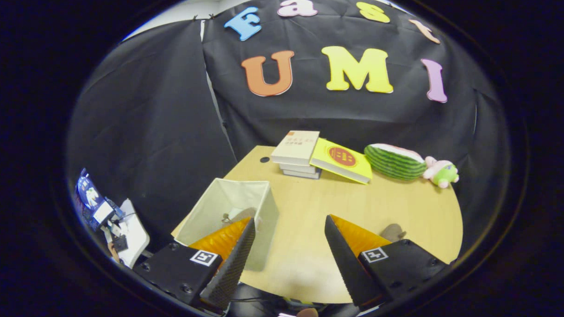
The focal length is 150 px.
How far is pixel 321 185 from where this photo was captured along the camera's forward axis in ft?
1.960

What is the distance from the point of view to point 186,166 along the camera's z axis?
845 mm

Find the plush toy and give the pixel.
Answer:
(442, 172)

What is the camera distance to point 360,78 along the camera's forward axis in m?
0.559

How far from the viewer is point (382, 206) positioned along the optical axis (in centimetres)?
42.0

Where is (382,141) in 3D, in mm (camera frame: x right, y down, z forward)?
(564, -109, 700)

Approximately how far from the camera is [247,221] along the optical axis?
0.133m

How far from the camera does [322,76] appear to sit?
626 mm

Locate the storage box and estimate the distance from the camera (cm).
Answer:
(227, 208), 48.1 cm

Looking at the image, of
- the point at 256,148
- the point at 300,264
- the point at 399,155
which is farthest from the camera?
the point at 256,148

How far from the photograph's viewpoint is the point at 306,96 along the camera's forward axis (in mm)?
724

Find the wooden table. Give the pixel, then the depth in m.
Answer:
[403,208], 0.376 m

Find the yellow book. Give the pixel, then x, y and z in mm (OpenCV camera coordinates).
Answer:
(341, 160), at (240, 8, 567)

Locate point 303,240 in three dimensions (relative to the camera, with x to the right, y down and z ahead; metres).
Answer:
(0.062, 0.280, 0.375)

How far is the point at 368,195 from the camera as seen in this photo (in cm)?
48.8

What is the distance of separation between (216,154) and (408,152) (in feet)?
3.736

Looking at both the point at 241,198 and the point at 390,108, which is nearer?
the point at 241,198

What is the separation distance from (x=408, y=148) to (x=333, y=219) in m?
0.884

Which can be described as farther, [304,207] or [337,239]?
[304,207]

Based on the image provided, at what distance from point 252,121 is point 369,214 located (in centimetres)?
86.0

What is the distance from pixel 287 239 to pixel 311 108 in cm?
70.6

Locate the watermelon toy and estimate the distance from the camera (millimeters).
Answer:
[393,161], 475 millimeters
